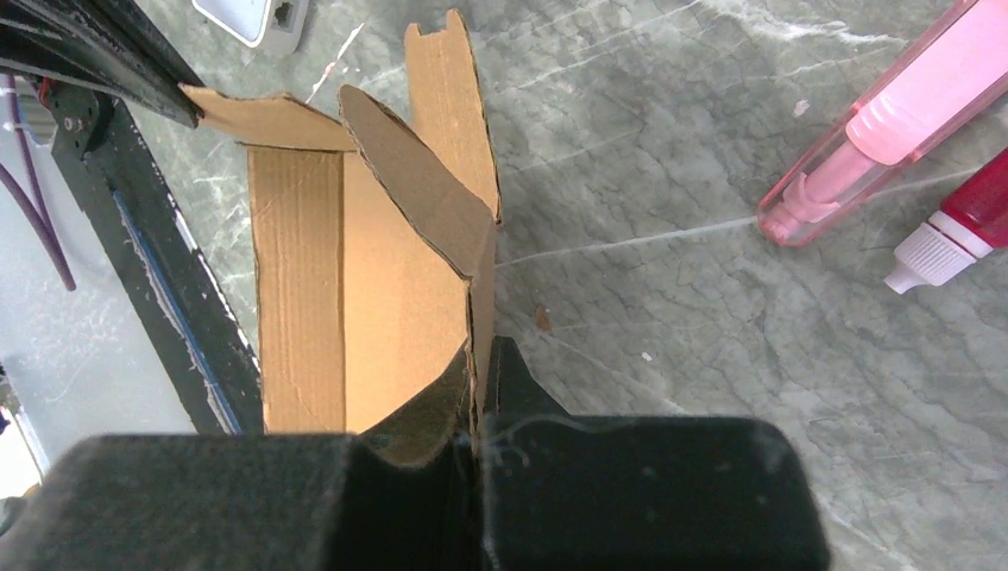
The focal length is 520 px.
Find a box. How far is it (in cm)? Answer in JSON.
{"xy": [376, 282], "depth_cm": 27.5}
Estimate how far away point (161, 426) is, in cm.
45.3
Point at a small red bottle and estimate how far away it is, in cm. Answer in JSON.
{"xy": [964, 231], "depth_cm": 14.4}
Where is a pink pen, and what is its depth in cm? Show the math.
Location: (946, 77)
Opposite edges: (863, 94), (924, 154)
Size in the image = sqrt((924 - 863)**2 + (154 - 94)**2) = 86 px
Real size ~ 2.5 cm
Depth = focal length * real size / size in the image = 520 * 2.5 / 86 = 15.1 cm
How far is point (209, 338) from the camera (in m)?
0.386
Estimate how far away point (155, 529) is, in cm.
3.0
